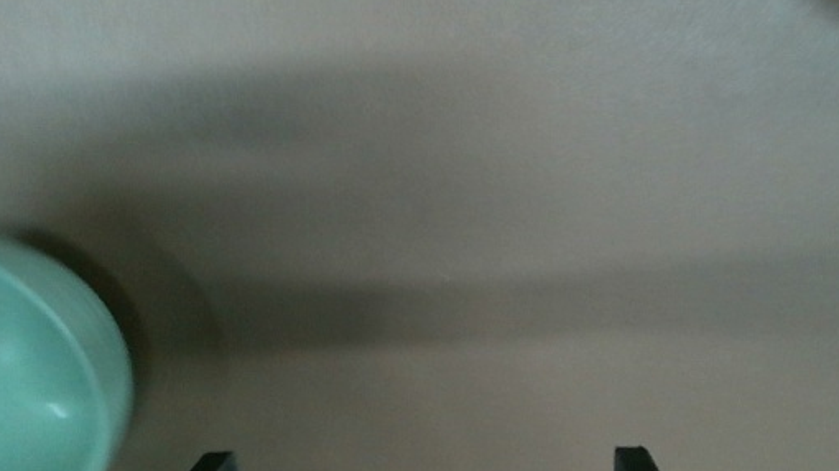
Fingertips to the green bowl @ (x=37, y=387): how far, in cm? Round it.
I'd put it at 22 cm.
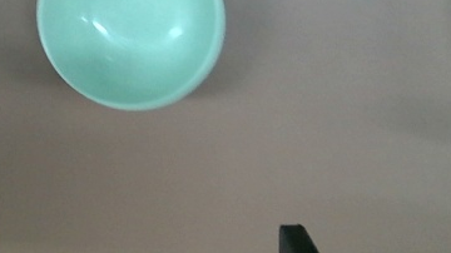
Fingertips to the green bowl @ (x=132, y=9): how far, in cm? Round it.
I'd put it at 26 cm.
